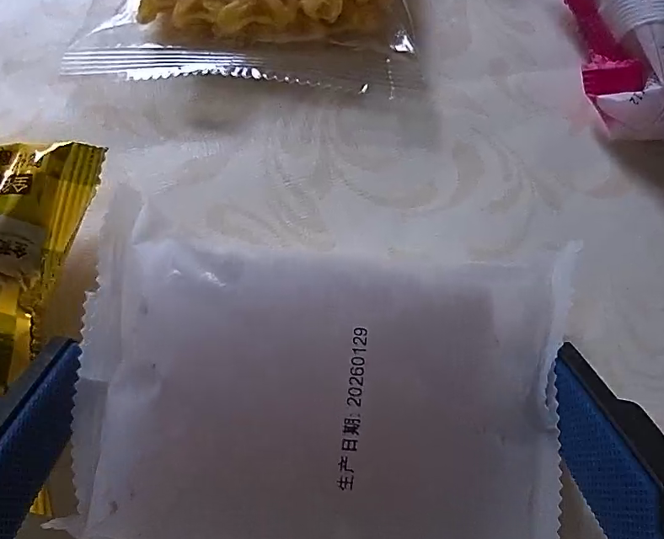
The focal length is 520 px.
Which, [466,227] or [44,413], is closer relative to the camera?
[44,413]

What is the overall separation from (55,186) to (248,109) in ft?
0.191

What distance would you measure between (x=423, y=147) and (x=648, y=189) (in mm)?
75

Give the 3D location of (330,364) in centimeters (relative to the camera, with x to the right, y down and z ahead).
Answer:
(0.0, 1.7, 9.1)

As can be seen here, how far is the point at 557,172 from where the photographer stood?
139 mm

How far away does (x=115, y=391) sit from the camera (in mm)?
90

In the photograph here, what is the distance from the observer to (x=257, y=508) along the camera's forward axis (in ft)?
0.279

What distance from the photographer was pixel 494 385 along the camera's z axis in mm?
94

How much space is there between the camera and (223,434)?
8.8cm

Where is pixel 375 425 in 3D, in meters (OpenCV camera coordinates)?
(0.008, 0.028, 0.089)

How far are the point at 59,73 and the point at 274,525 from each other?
138 mm

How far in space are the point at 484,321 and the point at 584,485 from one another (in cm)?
3.9

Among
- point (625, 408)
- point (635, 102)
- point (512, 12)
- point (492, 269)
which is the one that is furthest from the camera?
point (512, 12)

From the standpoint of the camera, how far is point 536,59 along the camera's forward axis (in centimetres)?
15.0

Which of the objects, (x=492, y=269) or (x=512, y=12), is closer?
(x=492, y=269)

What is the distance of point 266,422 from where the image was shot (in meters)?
0.088

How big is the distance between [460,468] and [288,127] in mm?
96

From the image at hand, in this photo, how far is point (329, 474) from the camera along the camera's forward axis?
87 mm

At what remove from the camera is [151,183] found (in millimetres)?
129

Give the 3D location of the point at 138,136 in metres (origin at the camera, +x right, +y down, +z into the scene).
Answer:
(-0.053, -0.036, 0.132)

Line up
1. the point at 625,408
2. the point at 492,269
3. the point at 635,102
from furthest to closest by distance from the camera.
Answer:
the point at 635,102 > the point at 492,269 > the point at 625,408

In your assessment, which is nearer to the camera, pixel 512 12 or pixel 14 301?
pixel 14 301

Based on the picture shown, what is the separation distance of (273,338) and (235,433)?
19 millimetres
